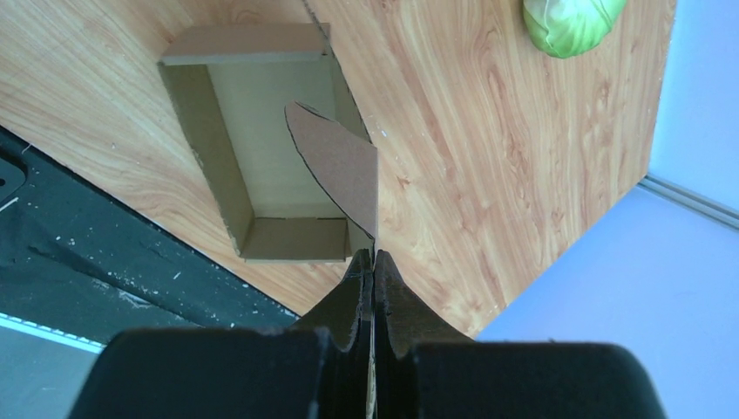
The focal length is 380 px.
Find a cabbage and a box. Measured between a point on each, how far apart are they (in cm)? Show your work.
Cabbage: at (568, 24), depth ~ 35.9 cm
Box: at (260, 95), depth ~ 29.3 cm
Offset in the image plane ~ 29.1 cm
Depth offset = 35.9 - 29.3 = 6.6 cm
Distance = sqrt(offset in the image plane**2 + depth offset**2) = sqrt(29.1**2 + 6.6**2) = 29.8 cm
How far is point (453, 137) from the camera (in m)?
0.45
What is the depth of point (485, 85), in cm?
43.7
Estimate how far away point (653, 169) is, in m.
0.86
